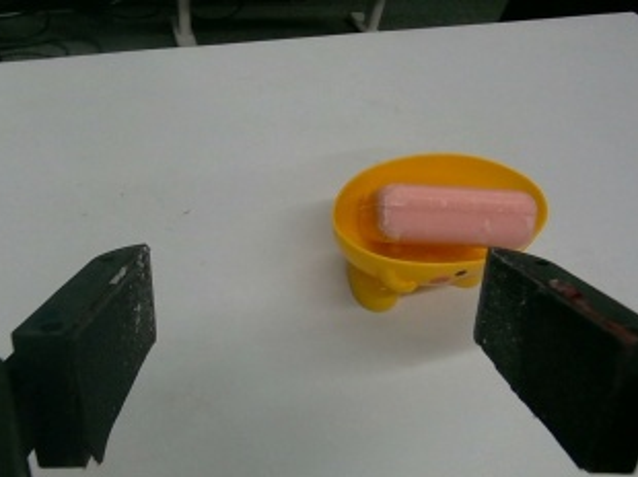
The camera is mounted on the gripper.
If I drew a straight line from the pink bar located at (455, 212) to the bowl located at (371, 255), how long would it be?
Around 0.044 m.
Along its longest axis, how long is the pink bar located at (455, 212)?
Around 0.077 m.
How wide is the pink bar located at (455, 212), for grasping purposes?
Around 0.026 m.
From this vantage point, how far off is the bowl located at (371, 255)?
Around 0.211 m.
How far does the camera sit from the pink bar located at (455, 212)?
Around 0.209 m.
